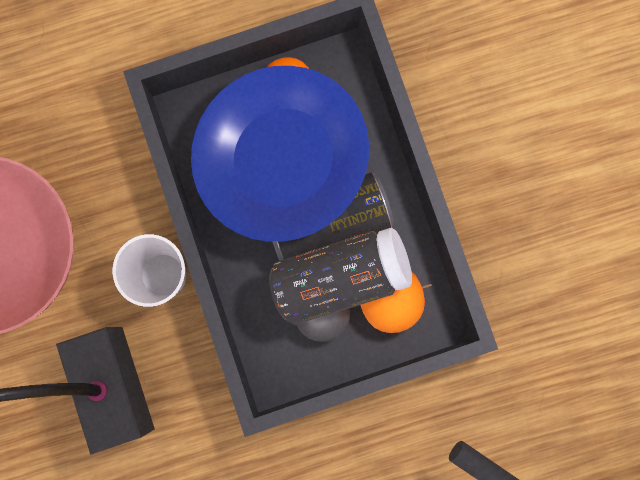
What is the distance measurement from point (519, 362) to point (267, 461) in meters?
0.282

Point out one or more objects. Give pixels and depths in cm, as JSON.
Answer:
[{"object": "plate", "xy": [280, 153], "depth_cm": 101.4}]

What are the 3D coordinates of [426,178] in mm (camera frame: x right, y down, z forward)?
(105, -61, 1002)

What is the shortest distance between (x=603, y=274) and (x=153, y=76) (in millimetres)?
508

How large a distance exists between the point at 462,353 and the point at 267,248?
233mm

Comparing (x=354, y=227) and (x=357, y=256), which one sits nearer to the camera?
(x=357, y=256)

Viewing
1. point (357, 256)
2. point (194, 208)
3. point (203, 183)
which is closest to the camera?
point (357, 256)

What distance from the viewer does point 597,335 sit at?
106.3 cm

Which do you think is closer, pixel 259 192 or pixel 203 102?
pixel 259 192

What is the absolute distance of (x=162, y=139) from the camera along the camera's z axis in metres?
1.026

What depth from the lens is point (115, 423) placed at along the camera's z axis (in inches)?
38.23

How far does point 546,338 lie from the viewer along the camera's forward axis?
106.3 centimetres

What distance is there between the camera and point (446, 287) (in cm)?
106.5

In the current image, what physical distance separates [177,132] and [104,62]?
0.363ft

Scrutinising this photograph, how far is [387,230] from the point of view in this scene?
951 mm

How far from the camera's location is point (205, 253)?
1.068m

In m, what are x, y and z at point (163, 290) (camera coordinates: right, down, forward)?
(-0.164, 0.053, 1.064)

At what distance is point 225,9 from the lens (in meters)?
1.094
